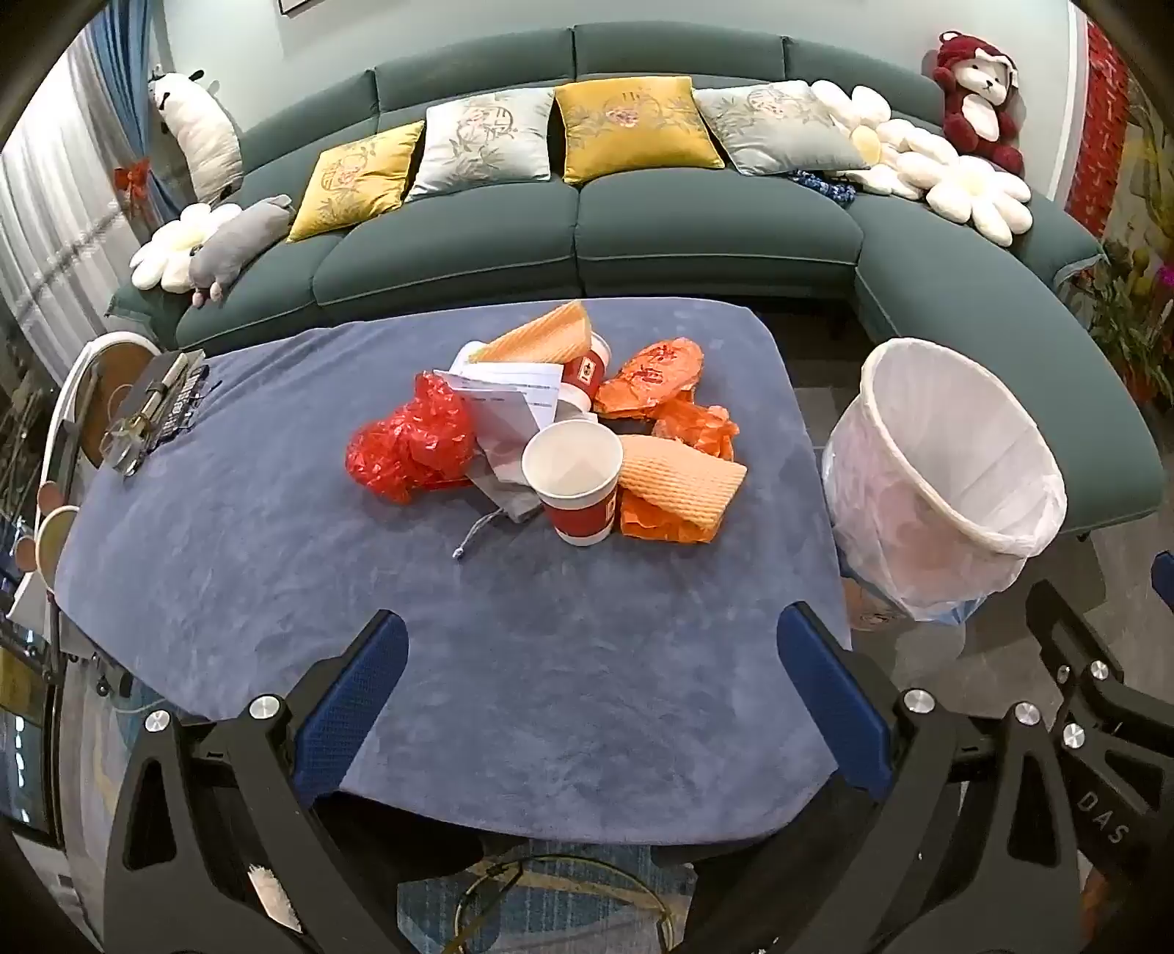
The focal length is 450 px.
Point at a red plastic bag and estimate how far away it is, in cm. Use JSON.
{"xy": [425, 445], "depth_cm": 34.0}
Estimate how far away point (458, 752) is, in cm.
26.8
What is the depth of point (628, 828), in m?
0.231
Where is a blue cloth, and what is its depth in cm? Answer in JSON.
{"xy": [609, 690], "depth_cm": 29.0}
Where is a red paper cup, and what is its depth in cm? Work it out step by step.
Location: (572, 461)
Edges: (551, 424), (612, 526)
Size in the image = √((612 - 551)² + (526 - 424)²) = 119 px
Physical size ≈ 8.9 cm
Depth = focal length · physical size / size in the image = 450 · 8.9 / 119 = 33.7 cm
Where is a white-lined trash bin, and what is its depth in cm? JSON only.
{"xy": [943, 485], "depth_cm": 42.0}
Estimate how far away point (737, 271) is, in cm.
91.9
